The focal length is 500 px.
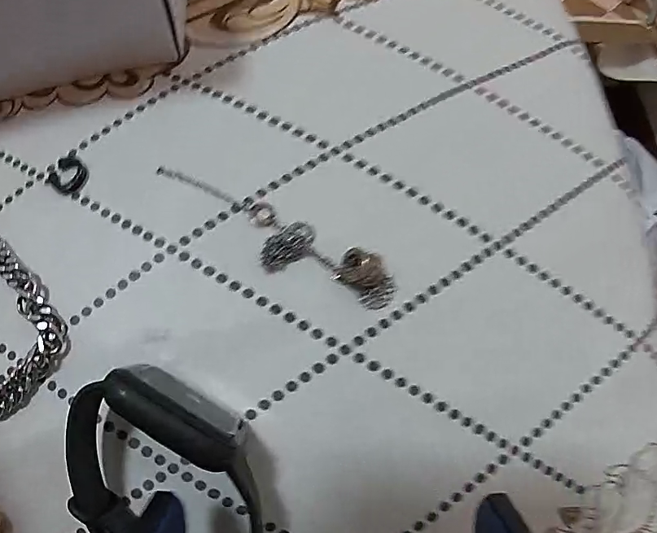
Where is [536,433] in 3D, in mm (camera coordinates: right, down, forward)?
(68, 52, 146)

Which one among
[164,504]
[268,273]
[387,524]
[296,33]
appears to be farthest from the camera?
[296,33]

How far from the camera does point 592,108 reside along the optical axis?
18.9 cm

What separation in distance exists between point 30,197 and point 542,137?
7.57 inches

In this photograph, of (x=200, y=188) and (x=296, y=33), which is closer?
(x=200, y=188)

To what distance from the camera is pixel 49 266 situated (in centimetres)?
15.2

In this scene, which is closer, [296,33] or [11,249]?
[11,249]

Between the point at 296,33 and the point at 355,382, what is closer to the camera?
the point at 355,382

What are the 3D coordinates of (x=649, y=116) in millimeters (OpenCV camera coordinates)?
(495, -263, 653)

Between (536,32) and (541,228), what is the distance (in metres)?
0.103

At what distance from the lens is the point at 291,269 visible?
0.157 metres

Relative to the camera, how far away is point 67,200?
0.160 m

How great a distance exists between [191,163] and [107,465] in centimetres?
10.2

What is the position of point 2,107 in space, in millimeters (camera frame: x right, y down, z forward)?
(-133, -74, 172)

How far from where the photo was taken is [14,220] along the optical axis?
15.7 cm

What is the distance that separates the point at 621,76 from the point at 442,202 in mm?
561

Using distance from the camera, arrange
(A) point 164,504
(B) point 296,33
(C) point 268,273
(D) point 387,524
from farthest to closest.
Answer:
(B) point 296,33
(C) point 268,273
(D) point 387,524
(A) point 164,504

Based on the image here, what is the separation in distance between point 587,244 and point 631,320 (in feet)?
0.106

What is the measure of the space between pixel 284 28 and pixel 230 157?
0.065 m

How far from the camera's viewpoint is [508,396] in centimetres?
14.9

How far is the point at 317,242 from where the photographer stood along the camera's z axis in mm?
160

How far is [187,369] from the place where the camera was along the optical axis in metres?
0.145

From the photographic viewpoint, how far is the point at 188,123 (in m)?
0.171
